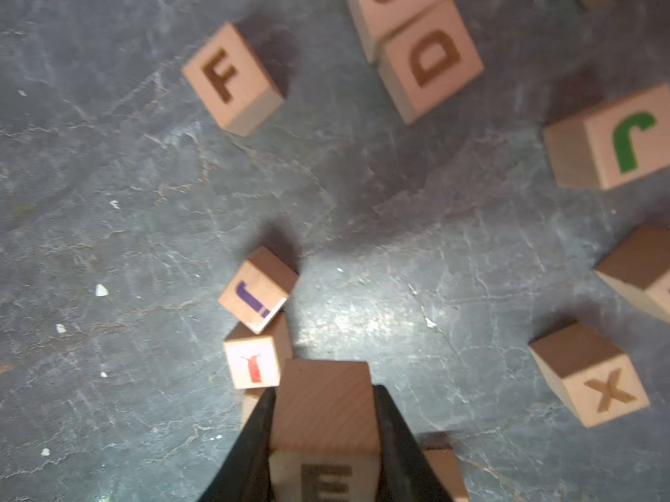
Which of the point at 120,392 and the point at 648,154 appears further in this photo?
the point at 120,392

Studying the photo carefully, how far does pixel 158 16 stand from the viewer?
14.4 centimetres

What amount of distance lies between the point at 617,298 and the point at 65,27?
0.337 meters

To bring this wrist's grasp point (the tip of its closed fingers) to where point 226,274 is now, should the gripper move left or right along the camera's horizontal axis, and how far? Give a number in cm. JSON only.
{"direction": "left", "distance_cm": 6.5}

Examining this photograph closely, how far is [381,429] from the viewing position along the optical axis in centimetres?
7.7

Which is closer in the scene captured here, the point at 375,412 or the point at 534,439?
the point at 375,412

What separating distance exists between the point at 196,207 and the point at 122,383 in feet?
0.465

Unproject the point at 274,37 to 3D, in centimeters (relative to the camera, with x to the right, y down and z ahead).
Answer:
(-3.2, -10.4, 14.3)

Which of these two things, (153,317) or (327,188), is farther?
(153,317)

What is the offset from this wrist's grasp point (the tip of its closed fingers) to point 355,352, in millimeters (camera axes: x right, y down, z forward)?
(17, 11, 86)

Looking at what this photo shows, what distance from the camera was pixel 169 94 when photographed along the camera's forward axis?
0.501 ft

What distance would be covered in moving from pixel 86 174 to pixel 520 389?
0.972 feet

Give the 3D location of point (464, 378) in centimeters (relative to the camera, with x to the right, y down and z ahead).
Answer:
(8.0, 7.4, 18.1)

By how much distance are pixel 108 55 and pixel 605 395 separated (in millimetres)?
308

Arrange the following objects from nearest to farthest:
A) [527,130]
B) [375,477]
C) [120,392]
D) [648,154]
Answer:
[375,477] < [648,154] < [527,130] < [120,392]

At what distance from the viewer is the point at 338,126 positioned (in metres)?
0.151

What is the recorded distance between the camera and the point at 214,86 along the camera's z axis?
0.122 meters

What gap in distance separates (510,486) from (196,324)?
0.764 ft

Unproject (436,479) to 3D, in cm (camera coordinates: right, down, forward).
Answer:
(2.2, 4.6, 6.3)

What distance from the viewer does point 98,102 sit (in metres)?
0.156

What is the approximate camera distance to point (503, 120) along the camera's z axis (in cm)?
14.6

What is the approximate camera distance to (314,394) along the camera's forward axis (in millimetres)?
88

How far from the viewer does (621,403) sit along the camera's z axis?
0.144m

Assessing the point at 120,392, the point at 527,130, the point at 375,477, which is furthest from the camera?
the point at 120,392

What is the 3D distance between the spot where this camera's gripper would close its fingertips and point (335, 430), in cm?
1.8

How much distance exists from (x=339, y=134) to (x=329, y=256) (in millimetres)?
64

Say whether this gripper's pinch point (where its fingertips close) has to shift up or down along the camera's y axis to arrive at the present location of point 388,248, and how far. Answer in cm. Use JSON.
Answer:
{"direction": "up", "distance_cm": 5.1}
